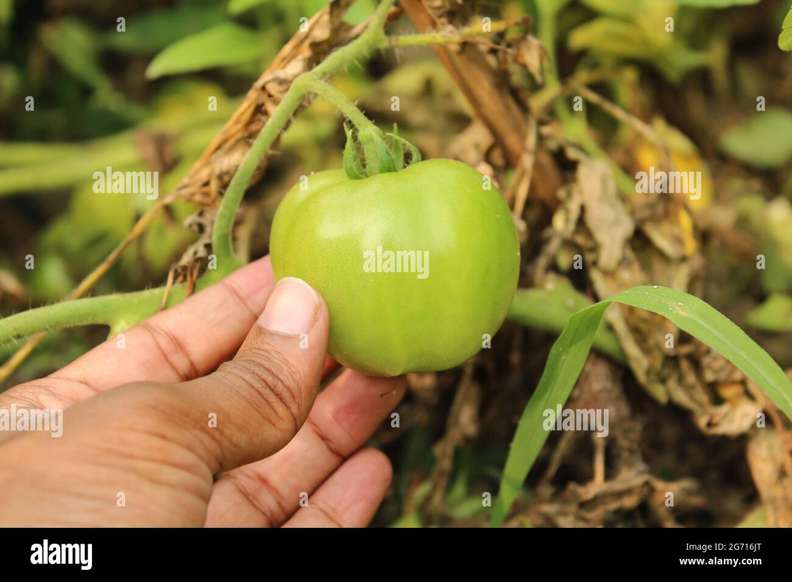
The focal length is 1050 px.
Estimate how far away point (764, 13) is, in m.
0.434
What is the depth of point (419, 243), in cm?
25.3
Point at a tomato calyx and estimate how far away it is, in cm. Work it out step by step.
Location: (376, 153)
Edges: (343, 153), (420, 152)
Size in the image = sqrt((420 - 343)^2 + (153 - 152)^2) = 77 px
Real size: about 1.9 cm
Distance = focal length * real size / size in the image = 1050 * 1.9 / 77 = 25.9 cm
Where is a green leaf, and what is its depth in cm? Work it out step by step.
Location: (208, 50)
Edges: (148, 66), (261, 37)
Size in the image = sqrt((261 - 148)^2 + (66 - 37)^2) = 117 px
Real size: about 4.2 cm
Distance = focal length * real size / size in the image = 1050 * 4.2 / 117 = 37.7 cm
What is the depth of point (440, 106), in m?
0.413
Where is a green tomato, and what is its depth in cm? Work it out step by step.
Location: (401, 261)
Edges: (272, 223), (512, 294)
Size in the image = sqrt((512 - 272)^2 + (294 - 223)^2) = 250 px
Real size: about 6.2 cm
Distance = focal length * real size / size in the image = 1050 * 6.2 / 250 = 26.0 cm
